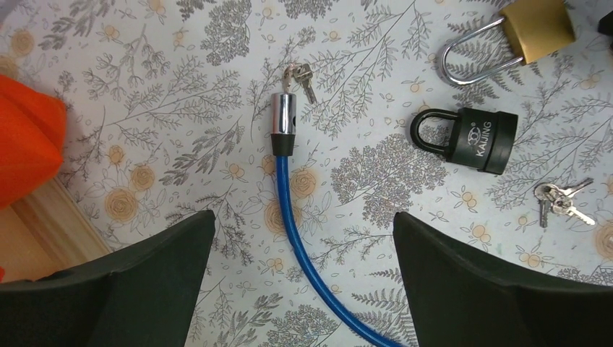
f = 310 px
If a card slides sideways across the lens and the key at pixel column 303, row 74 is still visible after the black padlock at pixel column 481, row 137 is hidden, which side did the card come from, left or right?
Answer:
right
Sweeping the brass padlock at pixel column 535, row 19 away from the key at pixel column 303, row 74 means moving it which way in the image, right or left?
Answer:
right
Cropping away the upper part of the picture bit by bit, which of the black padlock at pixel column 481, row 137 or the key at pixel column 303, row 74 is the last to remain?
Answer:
the black padlock
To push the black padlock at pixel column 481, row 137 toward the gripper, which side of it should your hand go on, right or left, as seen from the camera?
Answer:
right
